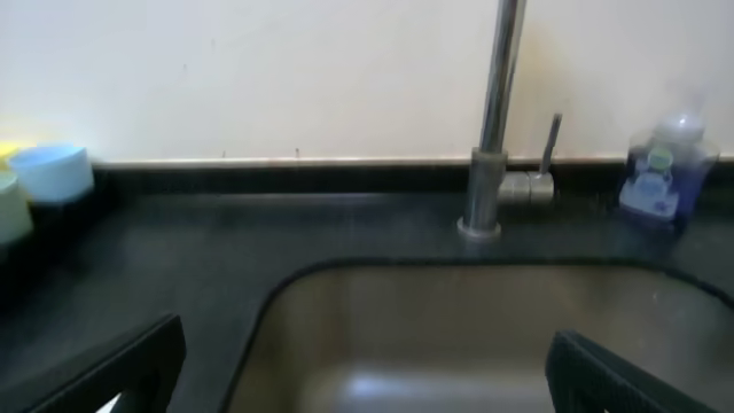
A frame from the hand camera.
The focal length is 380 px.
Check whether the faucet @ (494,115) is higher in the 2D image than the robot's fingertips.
Yes.
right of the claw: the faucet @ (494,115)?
yes
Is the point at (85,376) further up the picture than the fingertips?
No.
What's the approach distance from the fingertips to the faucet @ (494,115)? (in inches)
I'd say 10 inches.
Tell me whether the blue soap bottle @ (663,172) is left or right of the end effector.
Should be right.
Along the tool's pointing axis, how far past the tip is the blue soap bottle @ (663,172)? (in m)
That'd be 0.27 metres.
